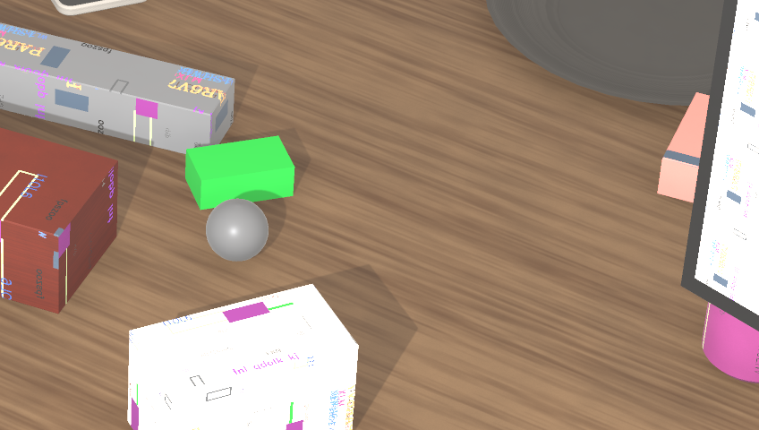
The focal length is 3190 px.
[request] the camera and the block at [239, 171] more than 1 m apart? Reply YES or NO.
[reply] YES
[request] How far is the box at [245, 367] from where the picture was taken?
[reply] The box at [245, 367] is at a depth of 1.83 m.
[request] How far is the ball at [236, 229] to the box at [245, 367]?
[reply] The ball at [236, 229] and the box at [245, 367] are 0.19 m apart.
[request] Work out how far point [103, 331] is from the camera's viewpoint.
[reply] From the lens, point [103, 331] is about 1.96 m away.
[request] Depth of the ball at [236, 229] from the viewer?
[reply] From where the picture was taken, the ball at [236, 229] is about 2.00 m away.
